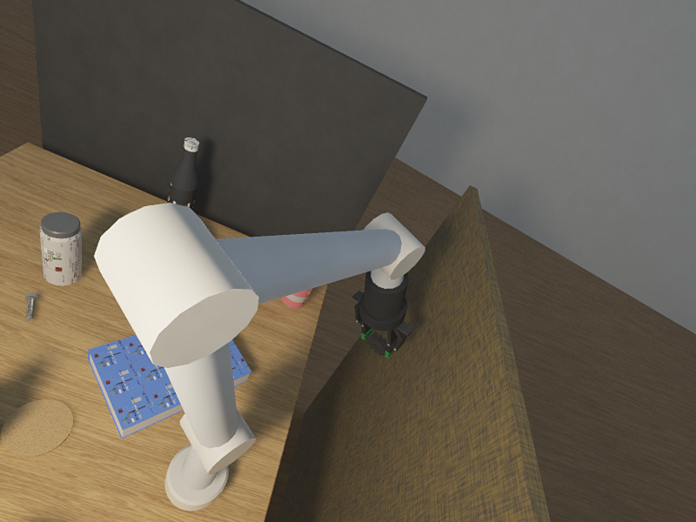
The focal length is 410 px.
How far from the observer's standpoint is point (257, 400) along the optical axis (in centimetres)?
79.6

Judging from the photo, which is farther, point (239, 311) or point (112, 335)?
point (112, 335)

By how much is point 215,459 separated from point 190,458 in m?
0.10

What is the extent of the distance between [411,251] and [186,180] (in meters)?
0.61

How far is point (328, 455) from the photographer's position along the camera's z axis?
44.00 inches

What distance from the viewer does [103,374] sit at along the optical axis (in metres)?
0.68

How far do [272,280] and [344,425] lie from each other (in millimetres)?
896

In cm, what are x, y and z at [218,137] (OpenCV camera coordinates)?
(-31.9, -30.4, 101.4)

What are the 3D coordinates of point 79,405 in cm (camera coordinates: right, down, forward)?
(-43.6, 23.5, 66.7)

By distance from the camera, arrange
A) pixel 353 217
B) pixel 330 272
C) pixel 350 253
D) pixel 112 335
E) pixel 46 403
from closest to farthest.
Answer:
pixel 330 272 < pixel 350 253 < pixel 46 403 < pixel 112 335 < pixel 353 217

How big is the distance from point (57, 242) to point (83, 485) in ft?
1.31

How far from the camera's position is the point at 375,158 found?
39.00 inches

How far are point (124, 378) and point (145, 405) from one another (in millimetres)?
61

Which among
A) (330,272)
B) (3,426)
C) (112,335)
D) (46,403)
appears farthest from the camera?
(112,335)

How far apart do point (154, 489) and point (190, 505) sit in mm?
68

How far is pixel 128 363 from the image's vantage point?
712mm

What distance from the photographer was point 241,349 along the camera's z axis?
86.1 cm

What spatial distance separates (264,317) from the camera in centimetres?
94.4

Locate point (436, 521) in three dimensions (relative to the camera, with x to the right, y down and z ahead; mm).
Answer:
(118, 349, 550)

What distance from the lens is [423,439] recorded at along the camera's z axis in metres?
0.67

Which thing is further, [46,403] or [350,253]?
[46,403]

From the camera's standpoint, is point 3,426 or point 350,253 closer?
point 350,253

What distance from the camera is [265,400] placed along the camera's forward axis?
0.80 meters
